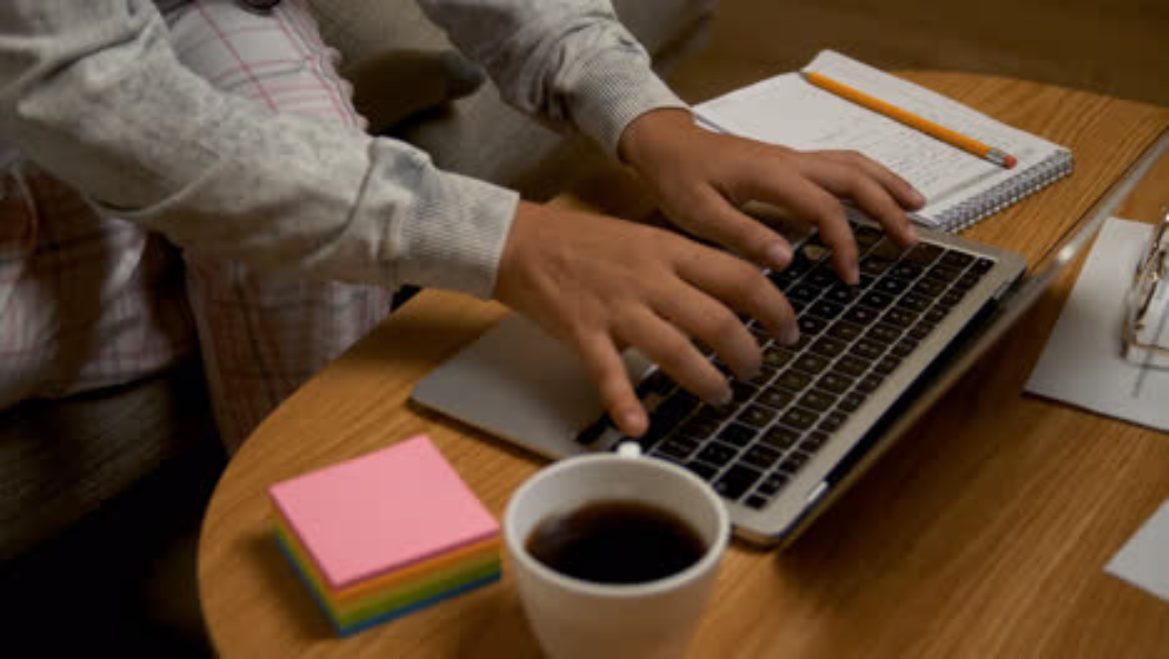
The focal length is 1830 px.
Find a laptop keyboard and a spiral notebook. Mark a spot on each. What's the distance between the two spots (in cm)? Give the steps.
Laptop keyboard: pixel (808, 365), depth ≈ 90.3 cm
Spiral notebook: pixel (895, 141), depth ≈ 114.7 cm
Difference in the image plane ≈ 16.0 cm
Depth difference = 114.7 - 90.3 = 24.4 cm
Distance = sqrt(difference in the image plane^2 + depth difference^2) = sqrt(16.0^2 + 24.4^2) = 29.2 cm
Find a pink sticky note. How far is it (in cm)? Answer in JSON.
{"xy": [380, 512], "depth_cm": 81.1}
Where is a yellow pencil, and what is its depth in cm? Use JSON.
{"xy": [912, 121], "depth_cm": 116.8}
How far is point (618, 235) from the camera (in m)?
0.936
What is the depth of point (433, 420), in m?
0.910
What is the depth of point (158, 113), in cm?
91.9
